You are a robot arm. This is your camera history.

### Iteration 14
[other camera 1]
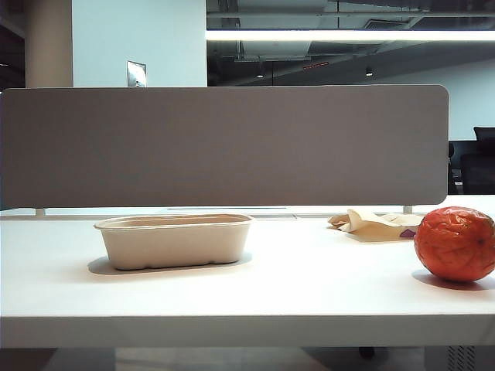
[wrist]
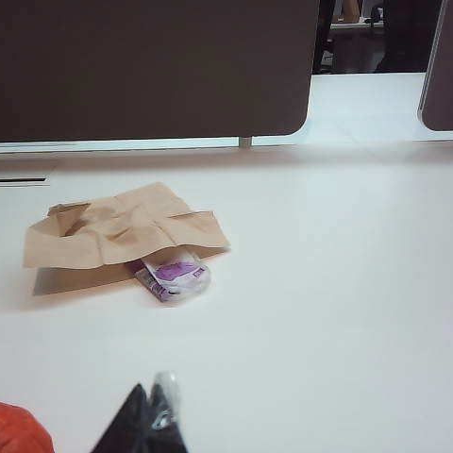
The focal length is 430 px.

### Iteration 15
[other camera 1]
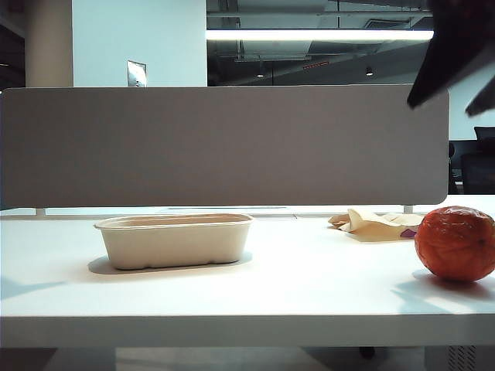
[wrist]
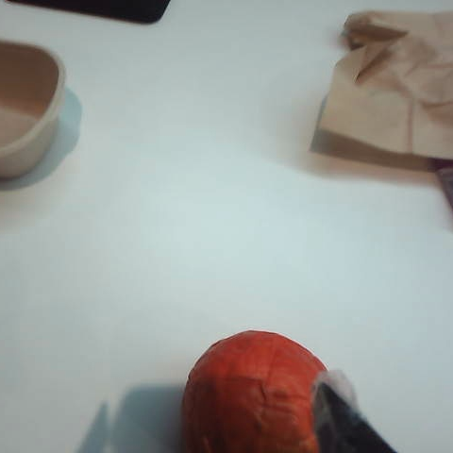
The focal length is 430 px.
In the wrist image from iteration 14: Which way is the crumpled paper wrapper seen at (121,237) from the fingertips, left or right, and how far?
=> 67 millimeters to the left
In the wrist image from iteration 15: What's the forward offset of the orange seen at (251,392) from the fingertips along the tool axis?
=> roughly 56 millimeters
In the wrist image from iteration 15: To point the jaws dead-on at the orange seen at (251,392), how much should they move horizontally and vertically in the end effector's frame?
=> 33 millimeters to the right, 72 millimeters down
